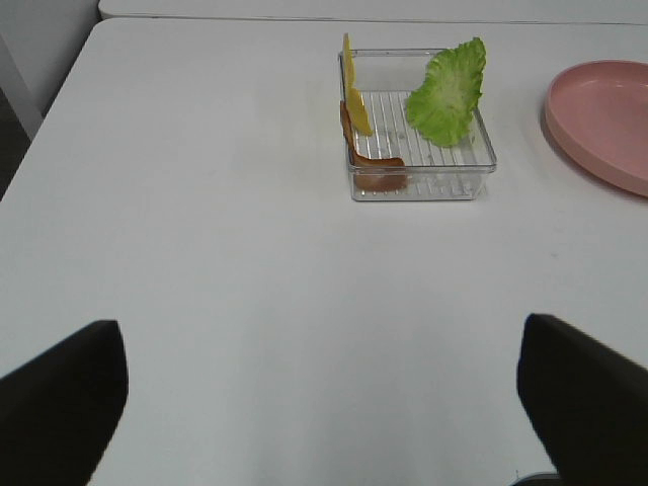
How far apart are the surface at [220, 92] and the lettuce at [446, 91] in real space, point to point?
9.9 inches
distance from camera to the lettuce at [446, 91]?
20.1 inches
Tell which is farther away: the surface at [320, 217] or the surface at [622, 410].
the surface at [320, 217]
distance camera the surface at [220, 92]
22.7 inches
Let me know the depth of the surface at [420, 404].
13.8 inches
